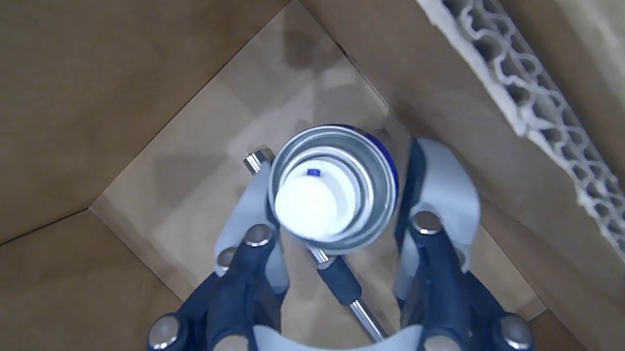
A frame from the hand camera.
Which one is more in the foreground, the upright blue spray can or the black grip?
The nearer one is the upright blue spray can.
how far is the black grip near (342,281) from the upright blue spray can near (336,168) in real life
5.0 inches
Is the breadth of the upright blue spray can smaller than 3.9 inches? Answer yes or no.
yes
